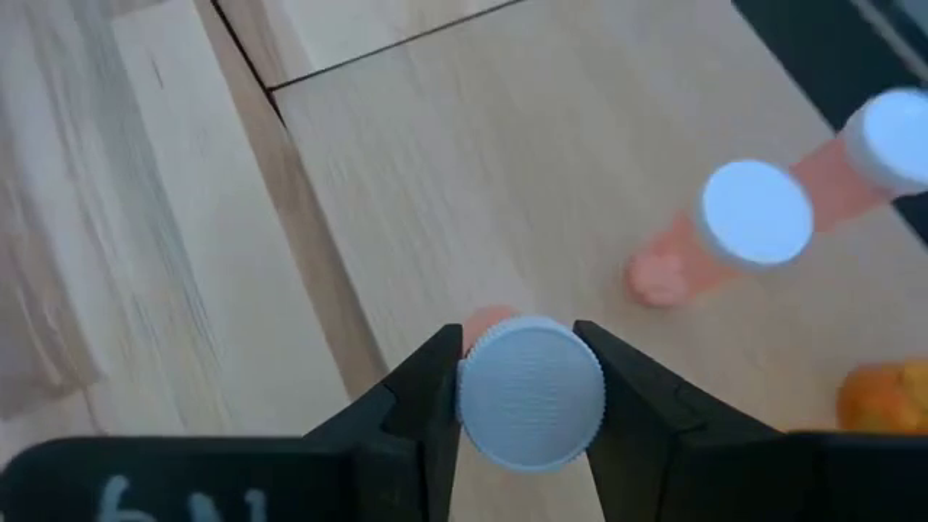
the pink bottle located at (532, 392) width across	27mm
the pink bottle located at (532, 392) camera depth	82mm
